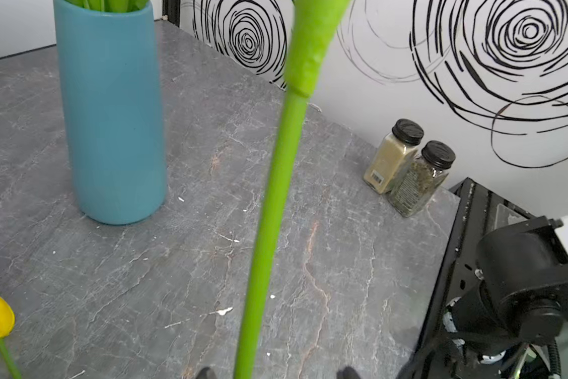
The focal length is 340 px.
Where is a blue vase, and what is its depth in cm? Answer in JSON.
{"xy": [113, 115], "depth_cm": 29.7}
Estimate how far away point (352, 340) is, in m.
0.362
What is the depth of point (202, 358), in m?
0.315
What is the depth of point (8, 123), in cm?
44.8
